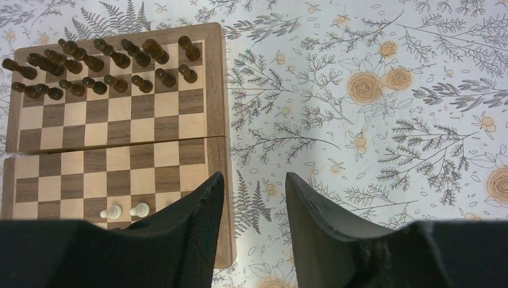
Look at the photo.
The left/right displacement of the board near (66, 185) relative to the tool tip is 232 millimeters to the left.
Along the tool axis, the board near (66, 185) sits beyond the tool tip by 82 millimeters.
